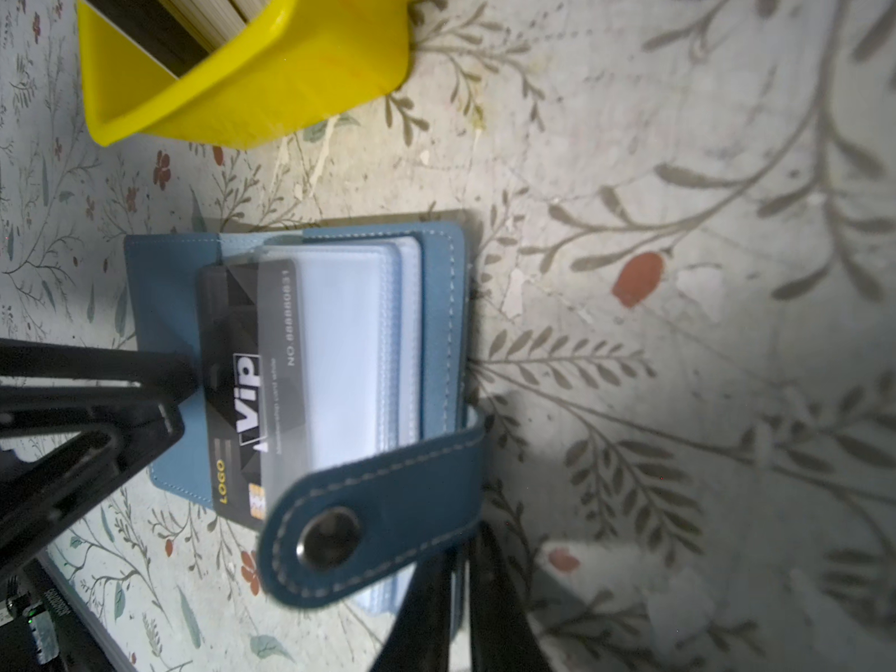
vertical offset, wrist-cam image, gripper line to the yellow tray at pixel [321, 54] Answer: up 4 inches
How far must the arm move sideways so the gripper is aligned with the yellow tray? Answer: left 1 inch
tcp to the yellow tray along the approach axis, how far Answer: about 1 inch
